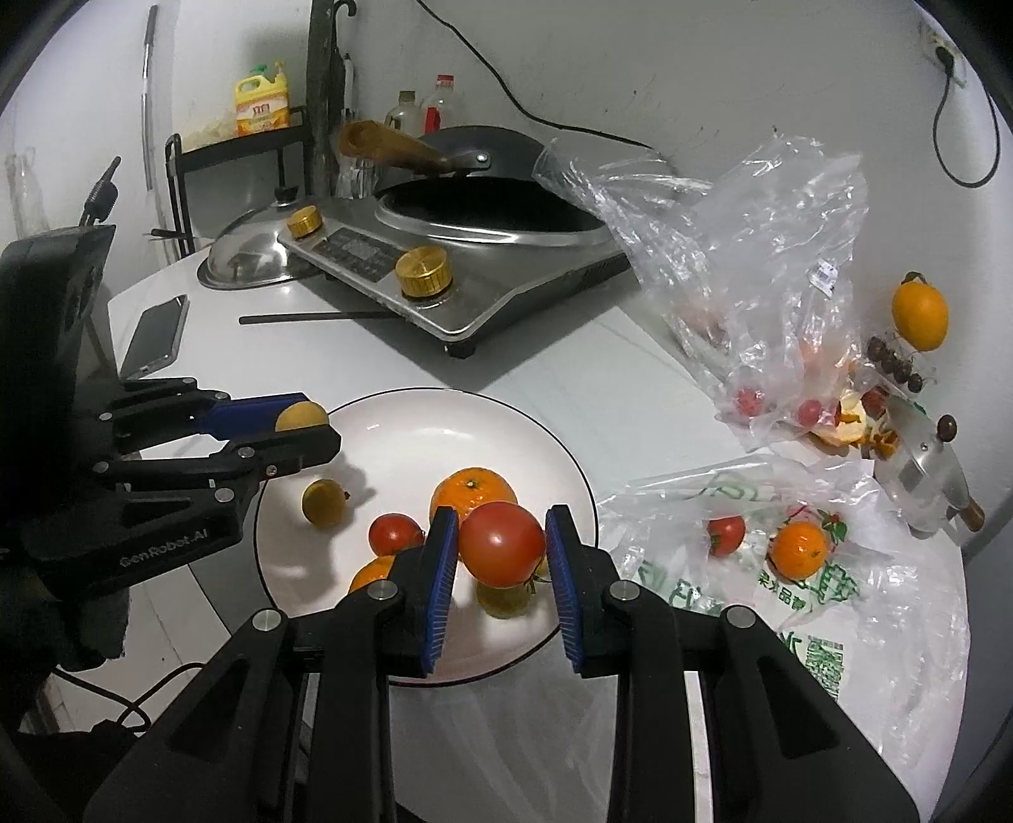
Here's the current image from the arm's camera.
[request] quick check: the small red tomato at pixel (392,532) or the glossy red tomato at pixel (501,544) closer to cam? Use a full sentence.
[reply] Between the small red tomato at pixel (392,532) and the glossy red tomato at pixel (501,544), the one that comes first in depth is the glossy red tomato.
